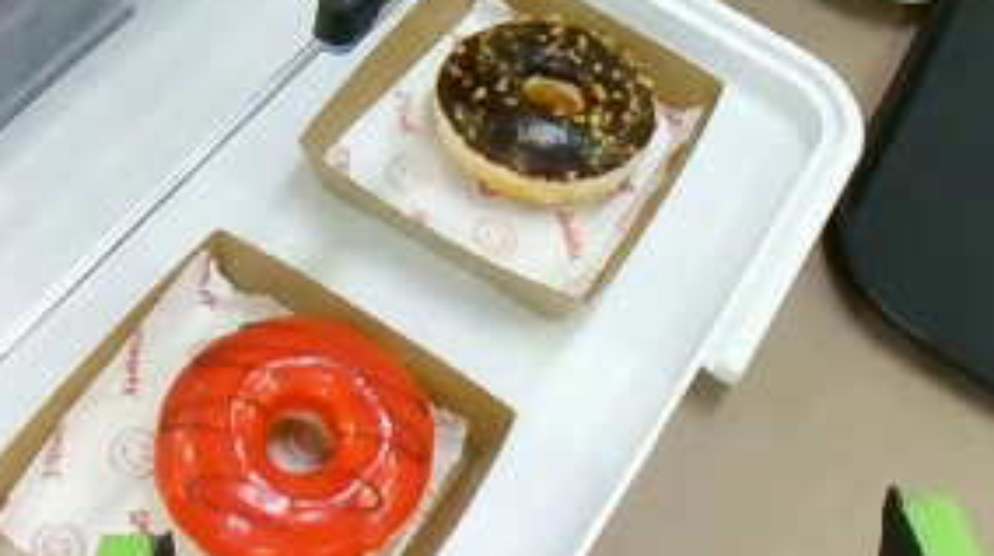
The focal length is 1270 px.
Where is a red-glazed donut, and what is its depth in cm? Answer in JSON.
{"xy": [267, 512], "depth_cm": 39.4}
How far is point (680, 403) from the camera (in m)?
0.46
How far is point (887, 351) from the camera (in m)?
0.52
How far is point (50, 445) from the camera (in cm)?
41.4
